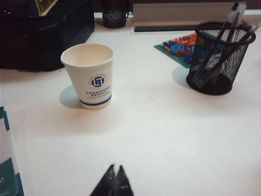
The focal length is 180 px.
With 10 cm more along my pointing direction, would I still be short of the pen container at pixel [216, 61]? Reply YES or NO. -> YES.
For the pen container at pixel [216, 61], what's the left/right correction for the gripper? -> Seen from the wrist camera, the pen container at pixel [216, 61] is offset from the fingertips by 13.5 cm right.
